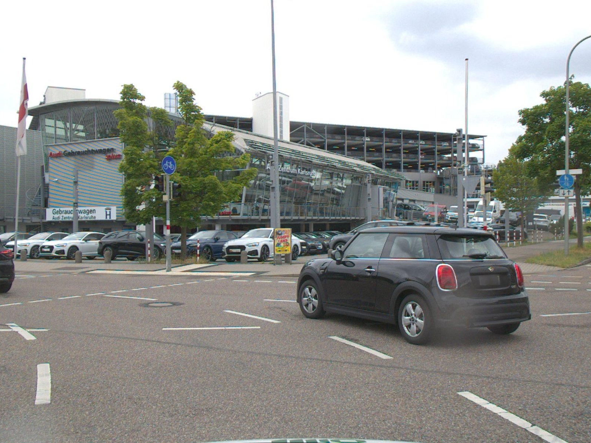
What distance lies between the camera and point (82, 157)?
166 ft

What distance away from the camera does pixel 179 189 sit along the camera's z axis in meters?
21.9

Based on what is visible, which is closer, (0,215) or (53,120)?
(53,120)

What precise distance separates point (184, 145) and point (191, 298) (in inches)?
486

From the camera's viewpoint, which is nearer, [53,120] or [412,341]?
[412,341]

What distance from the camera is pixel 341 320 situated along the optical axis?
9.30m

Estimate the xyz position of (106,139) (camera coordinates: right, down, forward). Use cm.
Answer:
(-1570, -649, 4939)

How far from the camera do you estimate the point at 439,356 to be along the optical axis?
6694 millimetres

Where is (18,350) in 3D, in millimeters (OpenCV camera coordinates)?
(-3330, 1474, 7122)

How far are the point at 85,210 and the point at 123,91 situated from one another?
94.3ft

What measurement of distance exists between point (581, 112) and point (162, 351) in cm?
2754

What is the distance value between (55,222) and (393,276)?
157ft

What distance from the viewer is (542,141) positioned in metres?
28.0

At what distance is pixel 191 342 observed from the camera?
7536 mm

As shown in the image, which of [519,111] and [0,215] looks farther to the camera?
[0,215]

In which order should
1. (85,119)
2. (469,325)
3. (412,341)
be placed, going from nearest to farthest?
(469,325), (412,341), (85,119)

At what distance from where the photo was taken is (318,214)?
51.7 meters

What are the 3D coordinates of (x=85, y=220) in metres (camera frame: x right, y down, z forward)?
(-17.36, -0.05, 48.95)

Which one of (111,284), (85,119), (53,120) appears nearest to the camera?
(111,284)

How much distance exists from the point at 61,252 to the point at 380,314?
2413cm

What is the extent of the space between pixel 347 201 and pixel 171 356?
58.4 m

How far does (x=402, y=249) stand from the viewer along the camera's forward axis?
8305 millimetres

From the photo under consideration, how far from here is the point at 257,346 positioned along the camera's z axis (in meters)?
7.25
